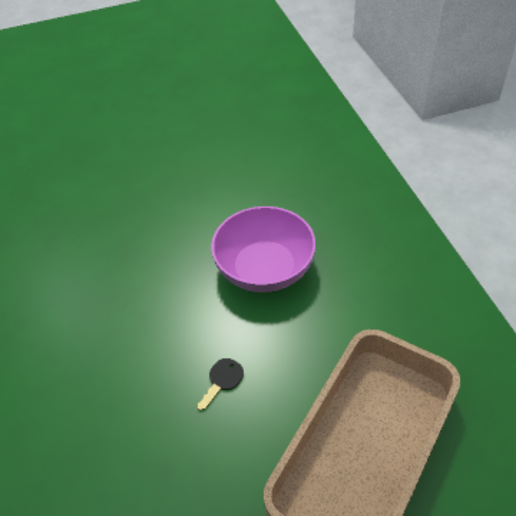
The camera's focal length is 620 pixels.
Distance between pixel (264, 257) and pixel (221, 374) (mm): 131 mm
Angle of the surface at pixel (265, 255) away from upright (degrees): 90°
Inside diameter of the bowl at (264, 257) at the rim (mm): 90 mm
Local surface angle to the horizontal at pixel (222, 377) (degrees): 0°
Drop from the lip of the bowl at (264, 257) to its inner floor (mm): 29 mm
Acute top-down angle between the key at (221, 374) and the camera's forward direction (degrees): 37°
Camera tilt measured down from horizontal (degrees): 50°
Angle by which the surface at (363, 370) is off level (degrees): 0°
